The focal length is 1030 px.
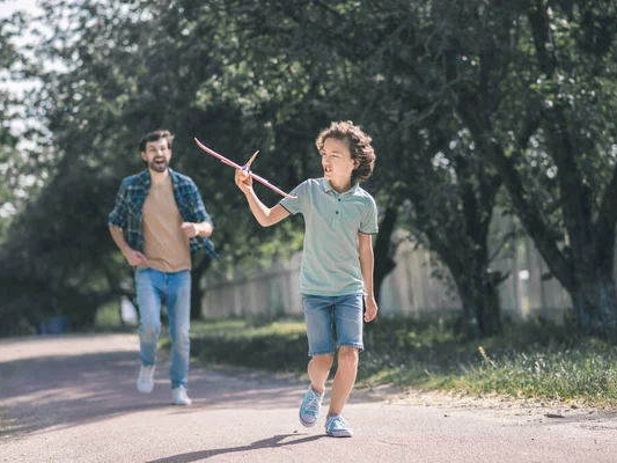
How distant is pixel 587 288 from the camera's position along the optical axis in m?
11.9

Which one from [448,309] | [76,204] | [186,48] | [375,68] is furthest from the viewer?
[76,204]

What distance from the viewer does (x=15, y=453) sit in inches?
247

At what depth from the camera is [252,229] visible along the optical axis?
1750 cm

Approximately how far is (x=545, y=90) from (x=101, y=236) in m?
19.4

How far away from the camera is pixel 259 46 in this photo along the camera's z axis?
38.5 ft

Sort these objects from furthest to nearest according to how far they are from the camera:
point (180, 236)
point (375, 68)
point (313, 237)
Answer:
point (375, 68)
point (180, 236)
point (313, 237)

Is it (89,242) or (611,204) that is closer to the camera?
(611,204)

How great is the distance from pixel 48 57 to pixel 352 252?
1084 centimetres

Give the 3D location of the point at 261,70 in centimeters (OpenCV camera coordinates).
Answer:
(-55, -186, 1188)

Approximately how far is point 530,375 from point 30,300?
3374 cm

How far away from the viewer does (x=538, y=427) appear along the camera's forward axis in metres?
5.93

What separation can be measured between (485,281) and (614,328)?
2.46 meters

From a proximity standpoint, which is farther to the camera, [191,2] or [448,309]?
[448,309]

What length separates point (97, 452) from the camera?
19.6ft

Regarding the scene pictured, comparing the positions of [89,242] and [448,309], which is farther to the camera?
[89,242]

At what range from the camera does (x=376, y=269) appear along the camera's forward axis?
58.3 ft

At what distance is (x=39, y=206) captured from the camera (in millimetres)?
26480

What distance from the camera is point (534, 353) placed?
9.58m

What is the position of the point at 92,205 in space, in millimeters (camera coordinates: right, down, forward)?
(-5551, -668, 26491)

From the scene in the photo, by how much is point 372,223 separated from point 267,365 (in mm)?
6716

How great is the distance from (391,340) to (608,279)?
2.94 metres

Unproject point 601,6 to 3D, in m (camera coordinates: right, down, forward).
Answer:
(3.13, -2.41, 11.03)
